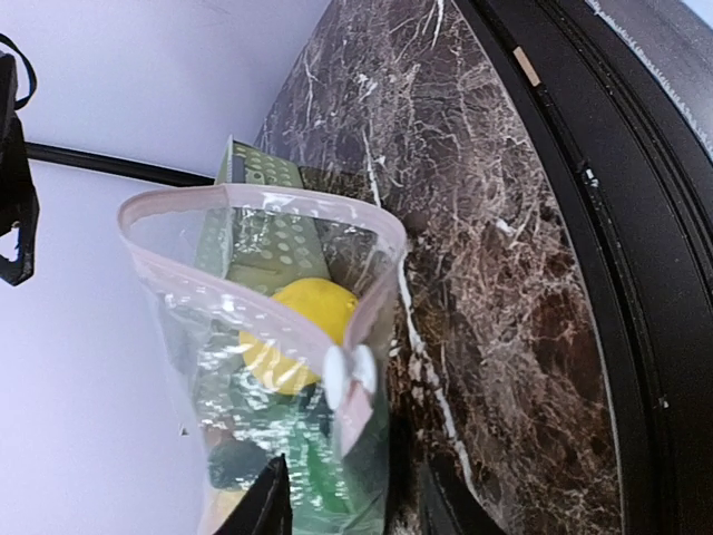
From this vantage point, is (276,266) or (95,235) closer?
(276,266)

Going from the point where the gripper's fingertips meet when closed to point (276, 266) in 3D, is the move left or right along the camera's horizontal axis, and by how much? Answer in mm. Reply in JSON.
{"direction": "left", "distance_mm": 51}

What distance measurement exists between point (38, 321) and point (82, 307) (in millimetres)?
104

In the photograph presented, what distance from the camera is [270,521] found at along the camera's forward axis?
67 millimetres

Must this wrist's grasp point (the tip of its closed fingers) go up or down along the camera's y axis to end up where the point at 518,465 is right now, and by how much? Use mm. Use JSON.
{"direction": "down", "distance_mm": 20}

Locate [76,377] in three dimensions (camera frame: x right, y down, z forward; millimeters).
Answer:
(-520, 208, 586)

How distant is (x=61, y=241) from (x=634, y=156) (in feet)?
3.00

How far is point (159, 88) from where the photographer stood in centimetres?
62.7

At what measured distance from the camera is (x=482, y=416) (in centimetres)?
14.2

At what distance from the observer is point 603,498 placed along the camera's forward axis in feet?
0.29

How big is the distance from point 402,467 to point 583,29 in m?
0.22

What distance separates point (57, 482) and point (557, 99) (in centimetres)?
85.0

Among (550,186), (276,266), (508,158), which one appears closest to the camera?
(550,186)

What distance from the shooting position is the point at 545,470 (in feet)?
0.36

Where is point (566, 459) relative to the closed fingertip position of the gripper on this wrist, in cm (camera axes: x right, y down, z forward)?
(7.3, 1.1, 1.2)

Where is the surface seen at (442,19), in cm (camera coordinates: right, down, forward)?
(6.3, -16.3, 20.8)

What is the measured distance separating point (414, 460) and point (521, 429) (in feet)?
0.22

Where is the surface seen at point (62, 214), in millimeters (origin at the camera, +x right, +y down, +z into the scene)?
(-637, -122, 688)

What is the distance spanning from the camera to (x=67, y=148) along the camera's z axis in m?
0.72

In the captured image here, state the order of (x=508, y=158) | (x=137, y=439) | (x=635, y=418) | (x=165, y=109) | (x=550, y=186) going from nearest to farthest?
(x=635, y=418) → (x=550, y=186) → (x=508, y=158) → (x=137, y=439) → (x=165, y=109)

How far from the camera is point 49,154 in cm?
69.5

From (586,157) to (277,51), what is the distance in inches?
24.28

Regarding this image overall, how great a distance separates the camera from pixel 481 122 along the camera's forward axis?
6.68 inches

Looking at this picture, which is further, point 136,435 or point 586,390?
point 136,435

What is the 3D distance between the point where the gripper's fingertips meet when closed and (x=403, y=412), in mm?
102

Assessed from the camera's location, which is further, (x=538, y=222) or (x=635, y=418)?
(x=538, y=222)

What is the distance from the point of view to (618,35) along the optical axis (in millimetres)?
101
